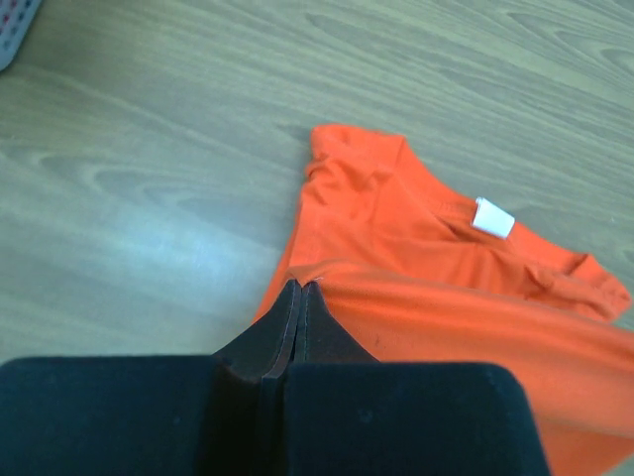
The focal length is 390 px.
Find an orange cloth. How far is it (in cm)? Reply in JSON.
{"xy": [426, 288], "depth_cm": 17.7}
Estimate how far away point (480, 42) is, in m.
0.320
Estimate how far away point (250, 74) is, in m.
0.286
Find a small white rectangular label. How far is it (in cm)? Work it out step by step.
Location: (491, 218)
Edges: (476, 211), (512, 227)
Apparent span = √((512 − 476)² + (227 − 211)²) = 39 px
Actual span ≈ 3.0 cm
Depth = focal length × actual span ÷ apparent span = 390 × 3.0 ÷ 39 = 30.0 cm
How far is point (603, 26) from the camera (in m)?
0.342
